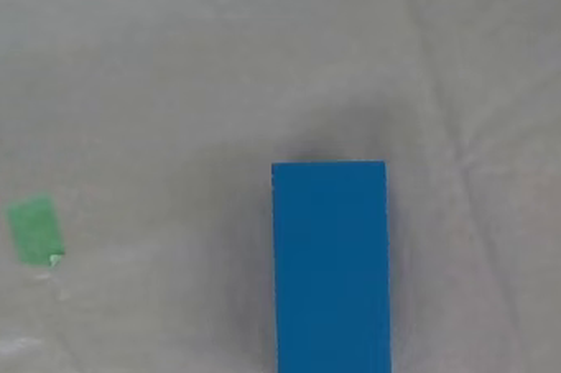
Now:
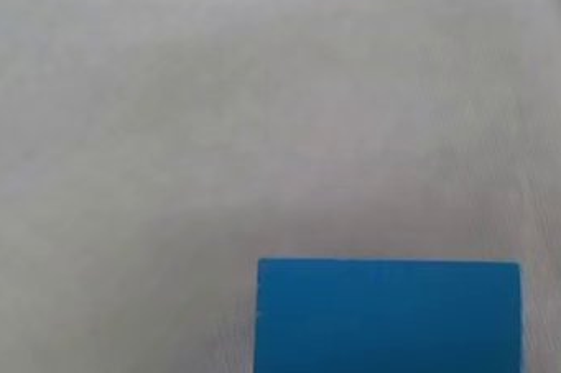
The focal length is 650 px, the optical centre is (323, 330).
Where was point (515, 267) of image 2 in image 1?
[383, 164]
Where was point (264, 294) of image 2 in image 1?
[276, 181]
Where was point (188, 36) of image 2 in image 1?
[210, 39]
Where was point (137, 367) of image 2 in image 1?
[199, 225]
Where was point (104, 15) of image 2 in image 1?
[160, 26]
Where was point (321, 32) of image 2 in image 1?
[285, 36]
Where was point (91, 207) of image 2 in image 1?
[165, 140]
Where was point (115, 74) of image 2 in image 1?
[170, 62]
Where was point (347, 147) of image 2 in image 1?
[303, 102]
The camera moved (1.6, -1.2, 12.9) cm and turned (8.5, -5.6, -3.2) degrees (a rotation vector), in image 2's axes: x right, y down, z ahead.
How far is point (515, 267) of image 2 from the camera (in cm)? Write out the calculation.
In image 1: (383, 164)
Lens distortion: small
With the camera's turn undone = (383, 164) rotated by (-8.5, 5.6, 3.2) degrees = (452, 267)
Disparity in x = 452 - 515 = -63 px
Pixels from centre = 452 - 323 = 129 px
Depth = (focal length × move right - pixels from centre × move ahead) / disparity = (650 × 1.6 - 129 × 12.9) / (-63) = (1040 - 1664.1) / (-63) = -624.1 / (-63) = 9.9 cm
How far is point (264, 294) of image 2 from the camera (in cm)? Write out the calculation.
In image 1: (276, 181)
Lens distortion: small
With the camera's turn undone = (276, 181) rotated by (-8.5, 5.6, 3.2) degrees = (346, 279)
Disparity in x = 346 - 264 = 82 px
Pixels from centre = 346 - 323 = 23 px
Depth = (focal length × move right - pixels from centre × move ahead) / disparity = (650 × 1.6 - 23 × 12.9) / 82 = (1040 - 296.7) / 82 = 743.3 / 82 = 9.1 cm
